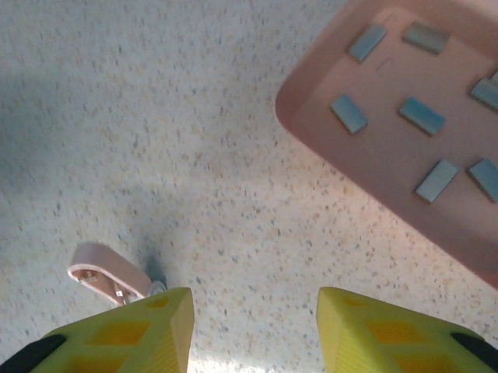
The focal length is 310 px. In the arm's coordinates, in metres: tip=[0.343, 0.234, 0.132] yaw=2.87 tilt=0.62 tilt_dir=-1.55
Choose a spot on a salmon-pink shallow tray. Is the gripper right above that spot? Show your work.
Salmon-pink shallow tray: pixel (373, 167)
Going straight down, the gripper lands at: (288, 261)
Offset right in the picture ≈ 0.058 m
Offset up in the picture ≈ 0.063 m
Picture right, in the arm's axes = (cos(yaw), sin(yaw)) = (cos(2.87), sin(2.87)) = (-0.963, 0.268)
Picture up, in the arm's axes = (-sin(yaw), cos(yaw)) = (-0.268, -0.963)
Move = offset right × picture right + offset up × picture up = 0.058 × (-0.963, 0.268) + 0.063 × (-0.268, -0.963) = (-0.073, -0.045) m
Target = tip + move = (0.343, 0.234) + (-0.073, -0.045) = (0.270, 0.189) m
Length of the move = √((-0.073)² + (-0.045)²) = 0.086 m
Lined up (within 0.02 m)? 0.086 ≥ 0.02, so no
